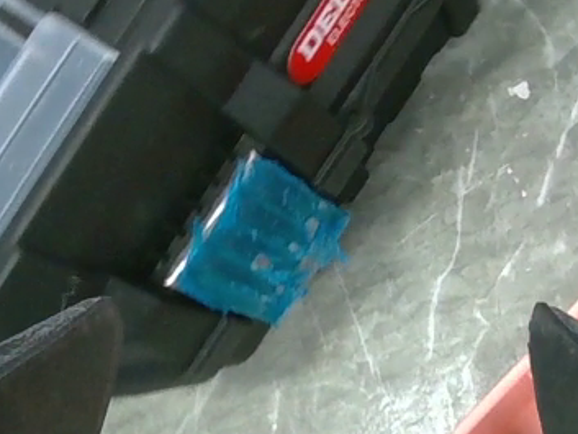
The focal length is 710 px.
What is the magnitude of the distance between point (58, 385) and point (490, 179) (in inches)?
12.54

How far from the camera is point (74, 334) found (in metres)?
0.128

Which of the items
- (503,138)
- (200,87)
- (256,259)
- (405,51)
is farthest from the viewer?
(503,138)

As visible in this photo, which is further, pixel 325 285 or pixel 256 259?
pixel 325 285

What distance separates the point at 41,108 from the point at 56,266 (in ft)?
0.183

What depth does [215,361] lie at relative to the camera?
13.00 inches

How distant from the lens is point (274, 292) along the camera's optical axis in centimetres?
33.5

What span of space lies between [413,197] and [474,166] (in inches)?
1.55

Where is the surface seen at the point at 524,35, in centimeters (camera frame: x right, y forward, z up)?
(13.9, 40.7, 10.7)

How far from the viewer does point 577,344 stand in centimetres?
11.4

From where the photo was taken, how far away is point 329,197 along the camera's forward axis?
1.102 ft

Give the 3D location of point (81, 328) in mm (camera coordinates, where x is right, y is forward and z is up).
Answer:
(-37, 130, -20)

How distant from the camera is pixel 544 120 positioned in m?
0.391

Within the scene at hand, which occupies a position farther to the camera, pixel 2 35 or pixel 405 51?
pixel 405 51

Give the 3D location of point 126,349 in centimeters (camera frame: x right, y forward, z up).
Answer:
(-6.5, 29.1, -5.4)

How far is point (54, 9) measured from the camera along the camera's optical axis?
26.7 cm

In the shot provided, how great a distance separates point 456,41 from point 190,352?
0.245 metres

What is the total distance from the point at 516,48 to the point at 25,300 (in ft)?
0.987

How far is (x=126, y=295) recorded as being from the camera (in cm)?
28.1

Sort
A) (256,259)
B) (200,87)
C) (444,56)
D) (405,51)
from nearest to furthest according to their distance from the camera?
(200,87) → (256,259) → (405,51) → (444,56)

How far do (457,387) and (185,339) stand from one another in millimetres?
157

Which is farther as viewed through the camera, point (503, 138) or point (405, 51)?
point (503, 138)

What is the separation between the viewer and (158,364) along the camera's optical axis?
0.308 metres
